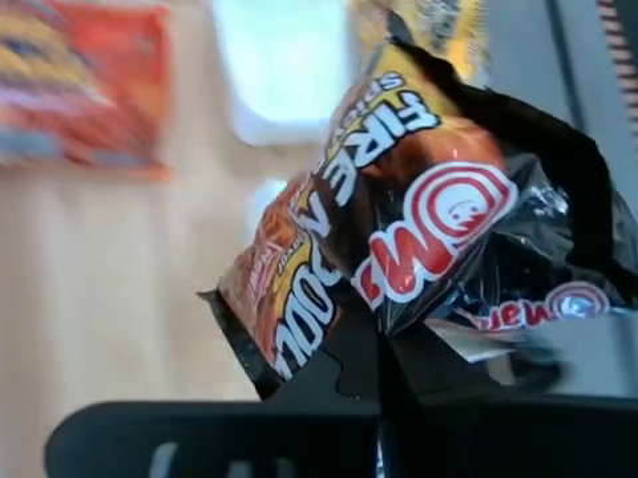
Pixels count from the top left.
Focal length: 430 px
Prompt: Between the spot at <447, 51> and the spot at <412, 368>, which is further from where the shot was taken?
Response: spot at <447, 51>

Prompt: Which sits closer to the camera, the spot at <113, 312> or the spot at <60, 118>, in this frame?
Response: spot at <60, 118>

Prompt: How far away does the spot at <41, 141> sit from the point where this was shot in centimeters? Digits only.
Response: 26.2

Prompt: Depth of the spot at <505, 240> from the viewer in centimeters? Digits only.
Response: 9.2

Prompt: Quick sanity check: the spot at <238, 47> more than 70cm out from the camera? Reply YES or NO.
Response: NO

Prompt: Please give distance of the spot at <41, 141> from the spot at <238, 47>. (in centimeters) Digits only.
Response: 16.4

